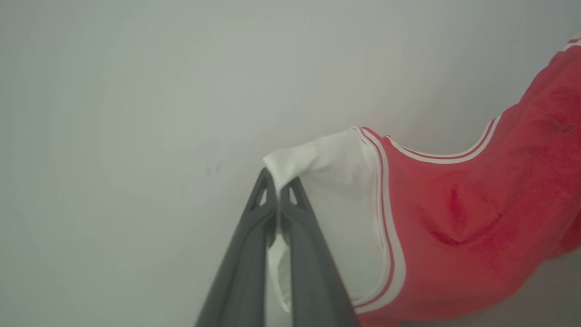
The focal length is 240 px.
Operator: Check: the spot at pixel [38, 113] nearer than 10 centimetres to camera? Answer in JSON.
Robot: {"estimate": false}
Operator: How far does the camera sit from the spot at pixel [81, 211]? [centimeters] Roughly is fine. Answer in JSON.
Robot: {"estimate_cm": 27}
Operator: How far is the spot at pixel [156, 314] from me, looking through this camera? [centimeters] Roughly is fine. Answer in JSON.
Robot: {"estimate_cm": 36}
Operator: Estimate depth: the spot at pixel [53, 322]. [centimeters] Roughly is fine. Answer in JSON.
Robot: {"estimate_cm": 32}
